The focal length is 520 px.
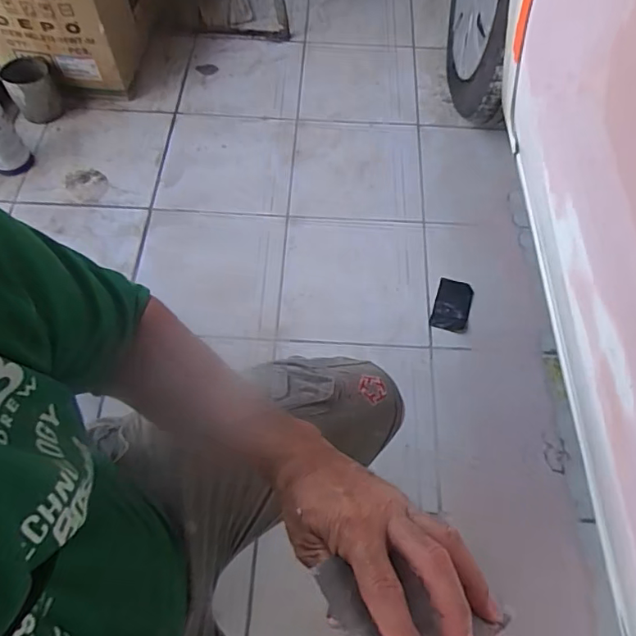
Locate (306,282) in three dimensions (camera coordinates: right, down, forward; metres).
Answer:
(-0.025, -0.075, 1.094)

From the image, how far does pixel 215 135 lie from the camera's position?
1.288 metres

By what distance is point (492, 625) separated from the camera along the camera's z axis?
13.56 inches

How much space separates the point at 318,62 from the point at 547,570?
1.299 m

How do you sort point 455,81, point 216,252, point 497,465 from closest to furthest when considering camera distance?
point 497,465
point 216,252
point 455,81

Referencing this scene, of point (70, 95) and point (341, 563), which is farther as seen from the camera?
point (70, 95)

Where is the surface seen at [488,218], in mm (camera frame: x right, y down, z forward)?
(376, -220, 1146)

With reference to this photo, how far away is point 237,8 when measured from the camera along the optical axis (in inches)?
60.98

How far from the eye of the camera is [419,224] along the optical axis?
1.160 meters

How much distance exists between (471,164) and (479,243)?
0.230 m

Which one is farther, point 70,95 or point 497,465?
point 70,95

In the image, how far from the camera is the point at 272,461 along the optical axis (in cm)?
39.6

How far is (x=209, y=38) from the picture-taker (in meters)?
1.462

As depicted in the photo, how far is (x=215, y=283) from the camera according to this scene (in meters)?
1.086

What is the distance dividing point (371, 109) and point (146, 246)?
0.667 metres

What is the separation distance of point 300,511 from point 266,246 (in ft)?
2.707

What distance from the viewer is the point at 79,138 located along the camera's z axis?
129.7 centimetres

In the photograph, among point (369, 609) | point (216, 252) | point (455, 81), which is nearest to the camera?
point (369, 609)

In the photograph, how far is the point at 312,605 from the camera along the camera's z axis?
0.671m

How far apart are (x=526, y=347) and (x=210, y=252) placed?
2.196 ft

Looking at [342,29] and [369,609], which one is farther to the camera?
[342,29]

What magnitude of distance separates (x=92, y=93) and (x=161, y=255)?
1.808ft

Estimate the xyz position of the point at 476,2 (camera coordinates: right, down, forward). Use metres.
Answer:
(0.335, -0.666, 1.087)
